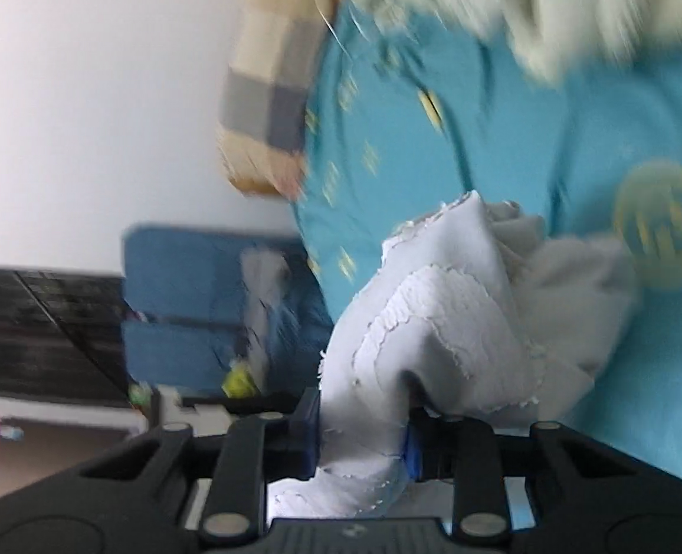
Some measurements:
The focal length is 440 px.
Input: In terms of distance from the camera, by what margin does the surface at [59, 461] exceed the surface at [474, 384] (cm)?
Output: 160 centimeters
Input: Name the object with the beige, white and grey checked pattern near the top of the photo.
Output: A checked pillow or cushion
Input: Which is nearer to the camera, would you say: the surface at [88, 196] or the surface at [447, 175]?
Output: the surface at [447, 175]
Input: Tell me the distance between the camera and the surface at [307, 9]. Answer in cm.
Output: 89 centimeters
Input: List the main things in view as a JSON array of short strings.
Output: ["gripper", "white cloth", "teal bed sheet", "checked pillow", "blue chair", "white wall"]
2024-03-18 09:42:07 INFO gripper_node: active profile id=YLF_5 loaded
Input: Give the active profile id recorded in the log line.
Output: The active profile id is YLF_5.
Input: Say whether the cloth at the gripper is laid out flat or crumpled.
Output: The cloth is crumpled and bunched up.
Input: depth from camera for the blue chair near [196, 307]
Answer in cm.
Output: 158 centimeters
